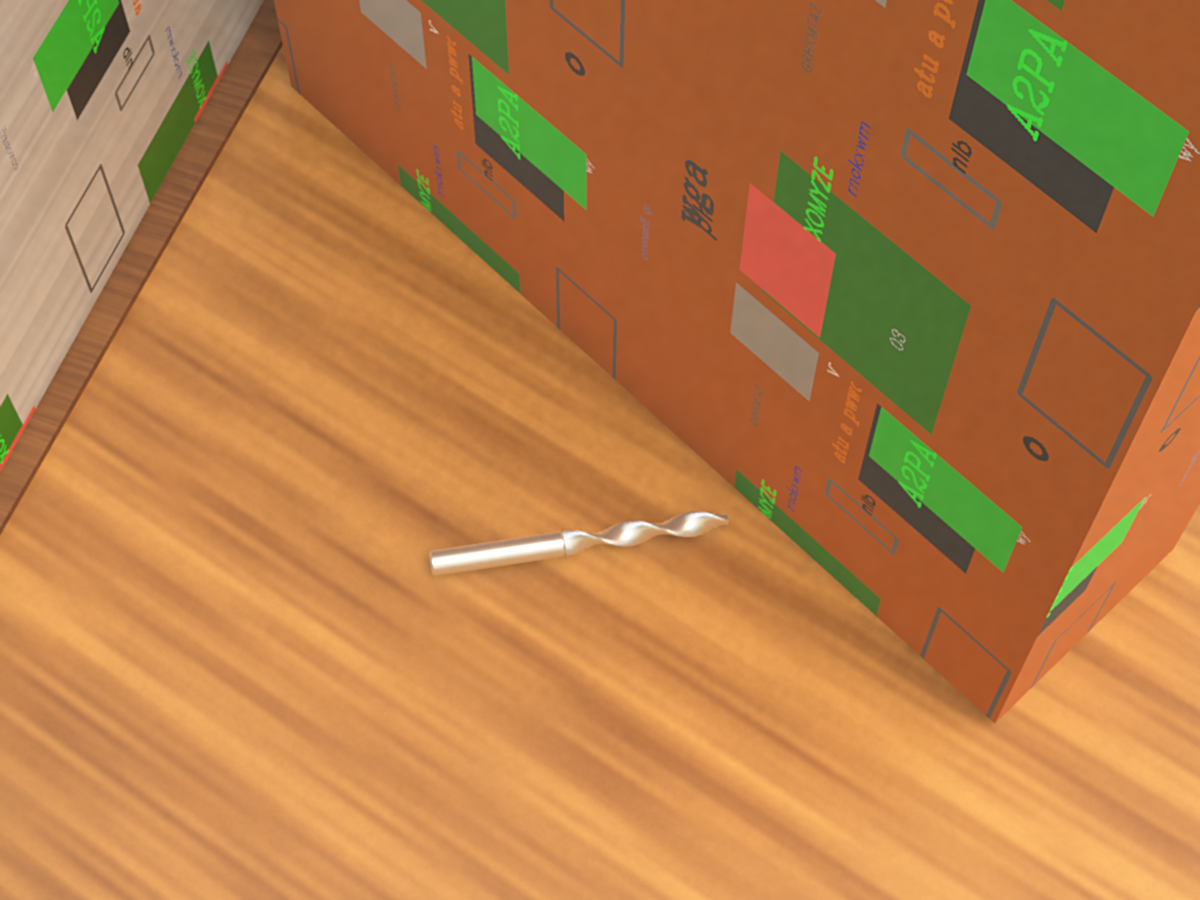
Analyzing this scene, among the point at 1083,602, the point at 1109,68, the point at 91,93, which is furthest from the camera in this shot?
the point at 91,93

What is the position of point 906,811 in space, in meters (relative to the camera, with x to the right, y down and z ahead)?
(0.056, 0.066, 0.368)

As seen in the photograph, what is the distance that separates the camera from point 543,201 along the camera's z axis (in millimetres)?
382

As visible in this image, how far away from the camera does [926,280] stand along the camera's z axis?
0.29 m

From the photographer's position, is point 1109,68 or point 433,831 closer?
point 1109,68

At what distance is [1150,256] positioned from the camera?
0.825 feet

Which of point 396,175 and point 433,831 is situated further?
point 396,175

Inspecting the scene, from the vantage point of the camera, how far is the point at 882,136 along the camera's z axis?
28.0 centimetres

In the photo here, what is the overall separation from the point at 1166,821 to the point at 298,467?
0.18m

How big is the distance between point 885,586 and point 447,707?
85 mm

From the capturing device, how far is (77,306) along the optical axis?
40.9 cm

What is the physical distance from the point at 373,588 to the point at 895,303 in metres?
0.13

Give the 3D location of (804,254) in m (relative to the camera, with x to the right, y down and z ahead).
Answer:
(0.032, -0.031, 0.318)

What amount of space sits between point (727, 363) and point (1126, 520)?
0.08 metres

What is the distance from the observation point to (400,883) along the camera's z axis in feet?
1.18

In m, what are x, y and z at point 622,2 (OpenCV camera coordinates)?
(0.003, -0.069, 0.312)

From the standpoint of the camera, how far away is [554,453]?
15.88 inches

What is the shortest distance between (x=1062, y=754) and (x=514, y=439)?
12.3 centimetres

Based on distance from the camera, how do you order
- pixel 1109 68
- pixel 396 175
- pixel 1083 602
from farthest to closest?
pixel 396 175 → pixel 1083 602 → pixel 1109 68

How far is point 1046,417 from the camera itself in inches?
11.57

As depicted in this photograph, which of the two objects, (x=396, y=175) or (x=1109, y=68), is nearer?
(x=1109, y=68)

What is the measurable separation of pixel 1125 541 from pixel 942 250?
0.08 meters

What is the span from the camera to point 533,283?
0.41m
